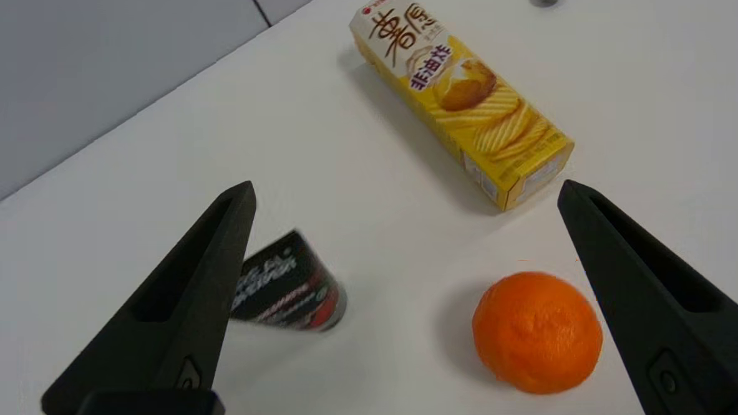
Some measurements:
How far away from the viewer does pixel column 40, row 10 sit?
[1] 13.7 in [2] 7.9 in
1

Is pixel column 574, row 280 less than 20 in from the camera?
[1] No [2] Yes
2

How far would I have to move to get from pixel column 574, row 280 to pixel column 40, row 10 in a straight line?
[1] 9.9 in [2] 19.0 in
2

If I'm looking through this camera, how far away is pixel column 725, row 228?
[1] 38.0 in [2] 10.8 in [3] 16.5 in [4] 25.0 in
2

